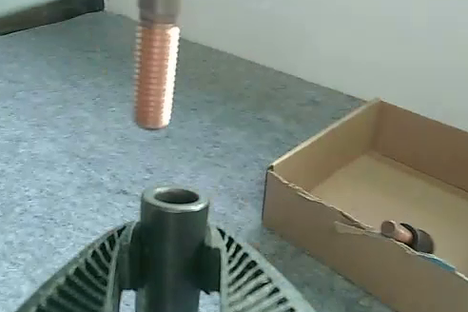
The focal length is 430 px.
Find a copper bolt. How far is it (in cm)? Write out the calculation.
Location: (157, 37)
Endpoints: (150, 129), (159, 23)
Size in the image = √((159 − 150)² + (129 − 23)²) = 106 px
True size ≈ 2.6 cm
Distance = focal length × true size ÷ size in the image = 430 × 2.6 ÷ 106 = 10.5 cm
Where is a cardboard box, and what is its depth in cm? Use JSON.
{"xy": [387, 163], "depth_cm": 37.5}
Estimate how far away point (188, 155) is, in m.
0.386
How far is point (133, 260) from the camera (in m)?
0.112
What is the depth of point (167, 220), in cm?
10.8
